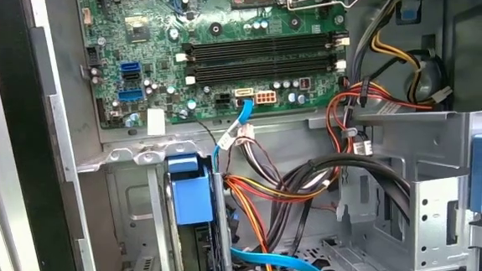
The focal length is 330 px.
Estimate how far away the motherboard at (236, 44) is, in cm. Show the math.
Physical span ≈ 23.9 cm
Edges: (86, 53), (346, 38)
Span in the image = sqrt((346 - 86)^2 + (53 - 38)^2) = 260 px
Distance from the camera = focal length * physical span / span in the image = 330 * 23.9 / 260 = 30.3 cm
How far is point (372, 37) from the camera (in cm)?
30.7
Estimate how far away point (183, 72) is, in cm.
31.4
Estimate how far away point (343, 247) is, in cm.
36.1
